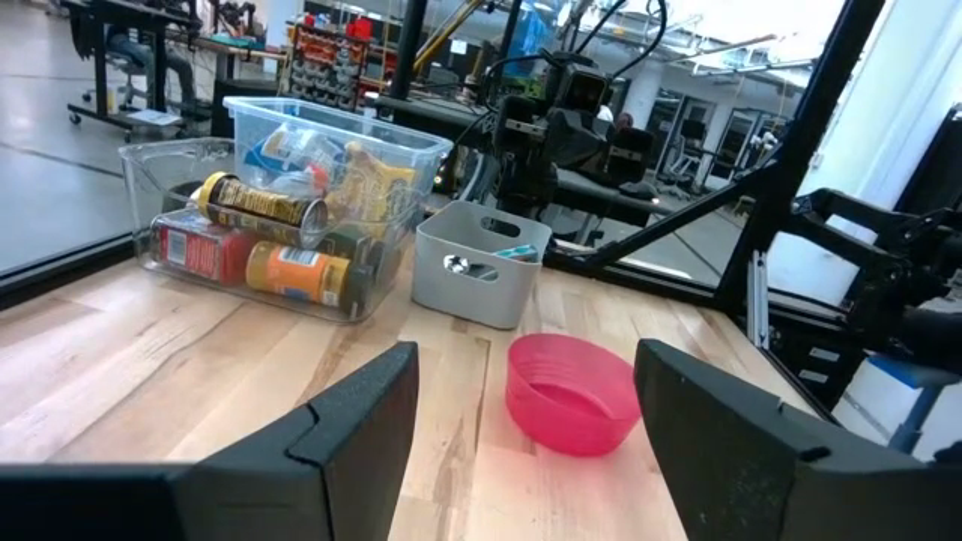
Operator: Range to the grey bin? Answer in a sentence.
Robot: The camera is 51.7cm from the grey bin.
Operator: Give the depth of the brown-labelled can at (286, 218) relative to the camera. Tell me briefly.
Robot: About 44.8cm from the camera.
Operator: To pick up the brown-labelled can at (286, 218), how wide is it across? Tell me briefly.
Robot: roughly 3.9cm
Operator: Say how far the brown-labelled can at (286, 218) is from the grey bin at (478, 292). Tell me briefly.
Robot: Estimated: 20.2cm.
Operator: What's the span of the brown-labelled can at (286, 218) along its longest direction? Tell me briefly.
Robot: 11.4cm.
